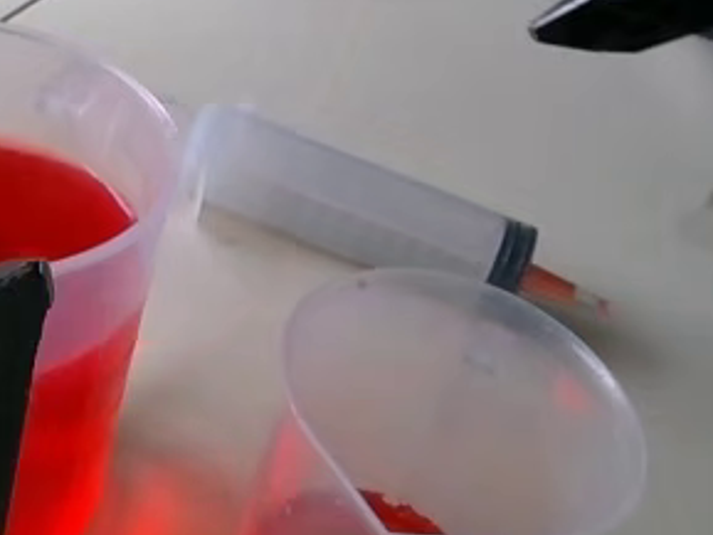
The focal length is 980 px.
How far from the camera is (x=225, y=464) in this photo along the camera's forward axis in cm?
27.0

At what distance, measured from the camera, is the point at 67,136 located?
0.731 ft

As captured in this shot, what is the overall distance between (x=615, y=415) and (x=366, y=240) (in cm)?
16.7

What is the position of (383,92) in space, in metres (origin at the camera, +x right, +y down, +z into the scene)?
(0.013, -0.086, 0.475)

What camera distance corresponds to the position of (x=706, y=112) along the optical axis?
582mm

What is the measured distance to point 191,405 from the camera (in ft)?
0.93

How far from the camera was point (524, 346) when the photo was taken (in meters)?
0.22

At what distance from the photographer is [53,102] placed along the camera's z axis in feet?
0.72

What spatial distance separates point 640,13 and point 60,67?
0.15 meters

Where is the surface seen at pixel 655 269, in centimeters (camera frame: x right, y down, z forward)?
(12.6, 0.1, 41.9)

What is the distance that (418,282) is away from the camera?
22.0 cm

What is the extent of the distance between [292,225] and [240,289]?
4.0 cm

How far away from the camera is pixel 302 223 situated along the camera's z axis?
359 mm

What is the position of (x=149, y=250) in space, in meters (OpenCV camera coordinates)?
(-0.041, -0.003, 0.189)

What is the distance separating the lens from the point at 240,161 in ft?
1.17

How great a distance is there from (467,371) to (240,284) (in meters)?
0.12
